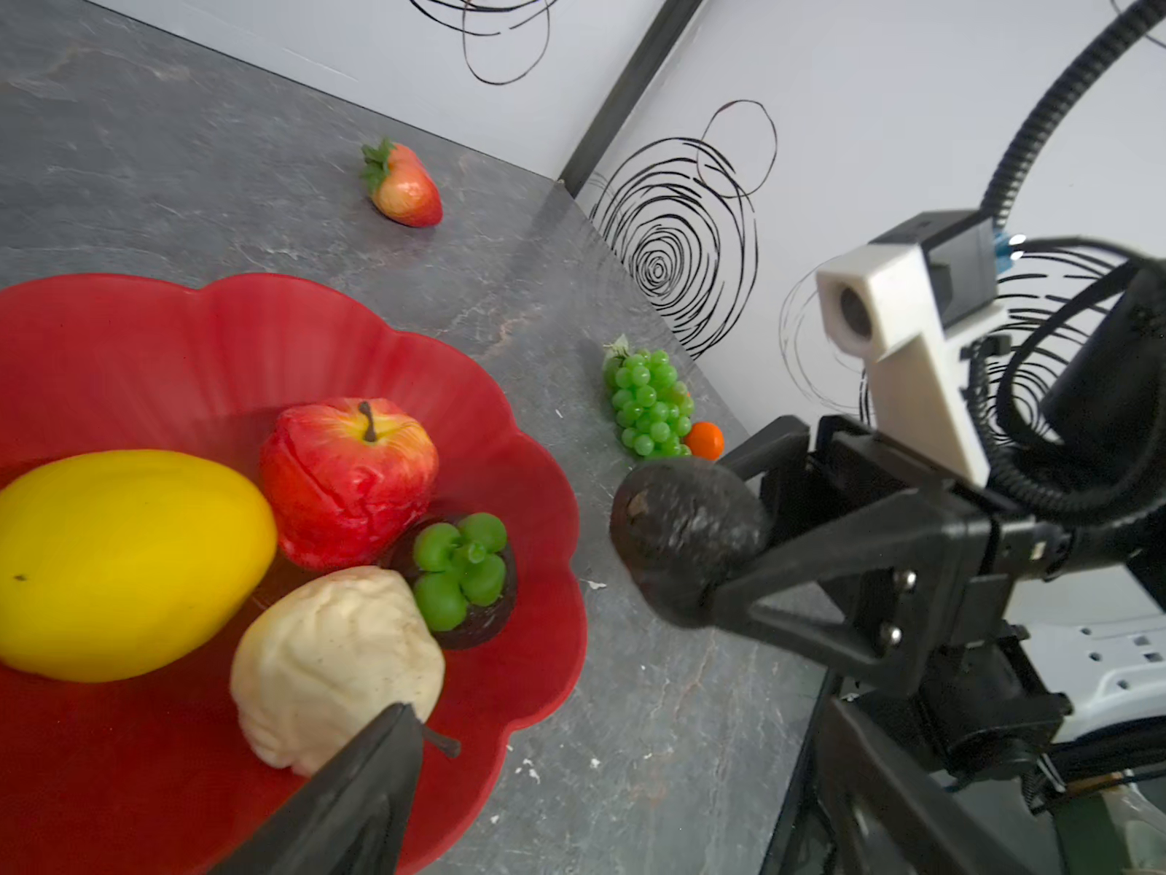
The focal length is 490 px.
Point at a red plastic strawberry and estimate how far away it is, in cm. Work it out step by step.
Location: (404, 192)
Edges: (372, 199), (425, 172)
Size in the image = sqrt((425 - 372)**2 + (199 - 172)**2) = 59 px
True size ~ 4.9 cm
Depth = focal length * true size / size in the image = 490 * 4.9 / 59 = 40.7 cm
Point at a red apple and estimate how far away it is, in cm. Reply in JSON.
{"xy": [346, 450], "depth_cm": 20.1}
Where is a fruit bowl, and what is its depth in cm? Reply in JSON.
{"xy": [74, 776], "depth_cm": 13.5}
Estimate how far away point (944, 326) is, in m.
0.16
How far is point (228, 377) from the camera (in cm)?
23.8
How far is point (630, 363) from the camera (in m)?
0.47
